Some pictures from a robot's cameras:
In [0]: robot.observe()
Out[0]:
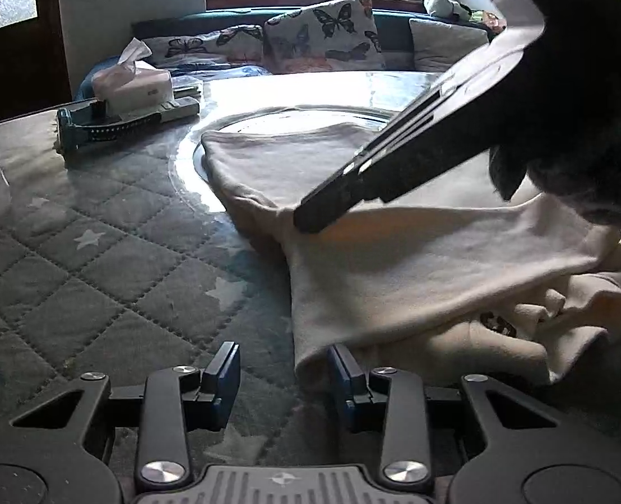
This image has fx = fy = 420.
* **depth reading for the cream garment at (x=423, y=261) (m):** 0.22
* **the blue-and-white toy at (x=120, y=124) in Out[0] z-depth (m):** 0.40
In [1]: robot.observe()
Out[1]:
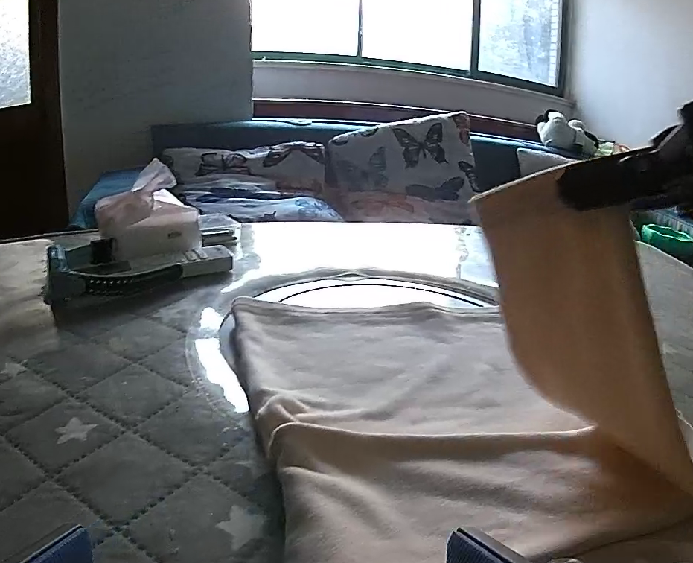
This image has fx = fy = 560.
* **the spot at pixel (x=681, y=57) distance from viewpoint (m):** 2.35
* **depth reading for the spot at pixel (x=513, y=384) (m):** 0.36
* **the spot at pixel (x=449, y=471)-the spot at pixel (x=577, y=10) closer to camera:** spot at pixel (x=449, y=471)
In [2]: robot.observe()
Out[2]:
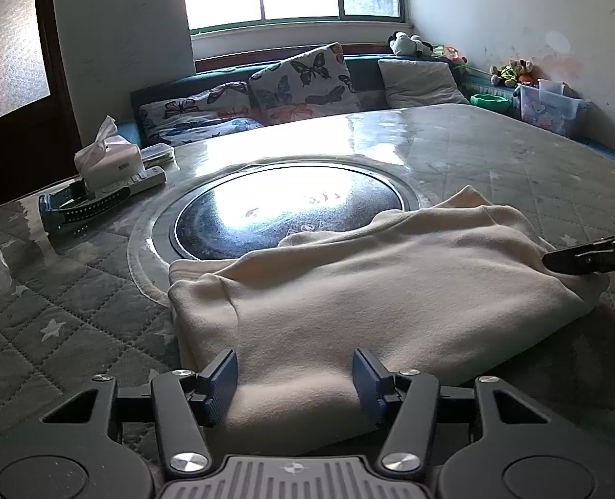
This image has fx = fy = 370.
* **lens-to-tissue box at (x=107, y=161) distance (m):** 0.43
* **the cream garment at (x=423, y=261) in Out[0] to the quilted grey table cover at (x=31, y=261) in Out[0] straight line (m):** 0.25
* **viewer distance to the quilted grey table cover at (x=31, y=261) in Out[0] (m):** 0.24
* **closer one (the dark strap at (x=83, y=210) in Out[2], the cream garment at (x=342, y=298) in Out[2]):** cream garment
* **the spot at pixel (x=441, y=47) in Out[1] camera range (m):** 3.07
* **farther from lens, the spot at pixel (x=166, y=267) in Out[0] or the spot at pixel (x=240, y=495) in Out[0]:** spot at pixel (x=166, y=267) in Out[0]
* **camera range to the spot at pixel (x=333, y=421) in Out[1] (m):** 0.29
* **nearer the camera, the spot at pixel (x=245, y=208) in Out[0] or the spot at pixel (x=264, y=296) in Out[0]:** spot at pixel (x=264, y=296) in Out[0]
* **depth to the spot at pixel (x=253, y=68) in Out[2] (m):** 1.95
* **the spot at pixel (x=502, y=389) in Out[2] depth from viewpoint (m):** 0.08
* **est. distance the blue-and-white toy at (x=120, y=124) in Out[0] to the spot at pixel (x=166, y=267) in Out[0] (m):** 0.25
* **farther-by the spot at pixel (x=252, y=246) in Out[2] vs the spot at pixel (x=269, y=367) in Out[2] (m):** 0.15
